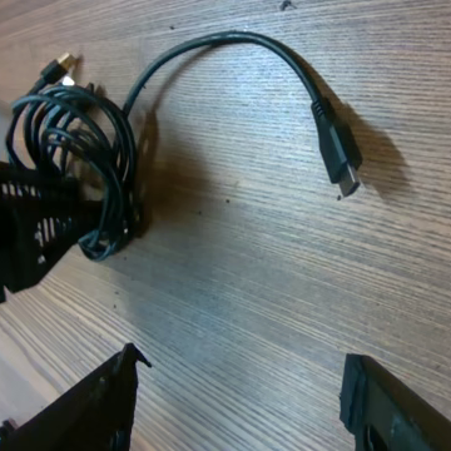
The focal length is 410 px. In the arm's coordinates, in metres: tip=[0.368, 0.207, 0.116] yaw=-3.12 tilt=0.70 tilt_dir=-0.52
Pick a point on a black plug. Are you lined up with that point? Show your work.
Black plug: at (340, 150)
Going straight down, the gripper lands at: (399, 278)
Error right in the picture ≈ -0.024 m
Error up in the picture ≈ 0.061 m
Picture right, in the arm's axes = (cos(yaw), sin(yaw)) = (cos(-3.12), sin(-3.12)) = (-1.000, -0.022)
Picture up, in the arm's axes = (-sin(yaw), cos(yaw)) = (0.022, -1.000)
Move = error right × picture right + error up × picture up = -0.024 × (-1.000, -0.022) + 0.061 × (0.022, -1.000) = (0.025, -0.060) m
New position = tip + move = (0.368, 0.207) + (0.025, -0.060) = (0.393, 0.147) m
Distance to move = √(0.025² + (-0.060)²) = 0.065 m
Lined up (within 0.02 m)? 0.065 ≥ 0.02, so no
